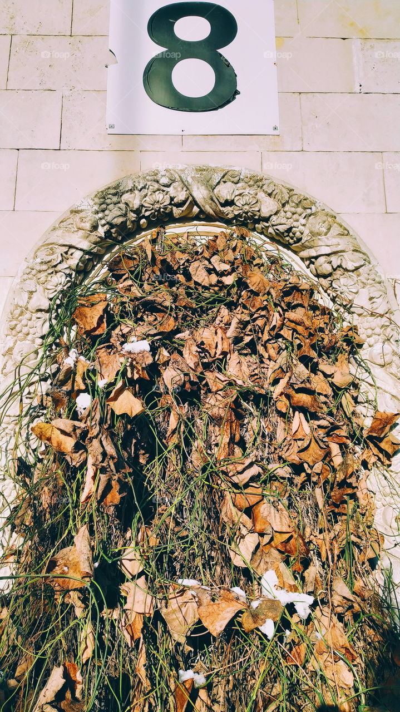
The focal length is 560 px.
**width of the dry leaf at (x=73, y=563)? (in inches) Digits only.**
3.6

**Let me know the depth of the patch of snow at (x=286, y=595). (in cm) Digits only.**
125.9

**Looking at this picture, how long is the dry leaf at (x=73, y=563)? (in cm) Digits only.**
14.8

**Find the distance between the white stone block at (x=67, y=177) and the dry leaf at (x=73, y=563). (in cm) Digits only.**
116.5

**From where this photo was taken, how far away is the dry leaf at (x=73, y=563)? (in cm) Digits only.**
120.7

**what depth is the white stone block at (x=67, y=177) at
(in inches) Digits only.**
69.4

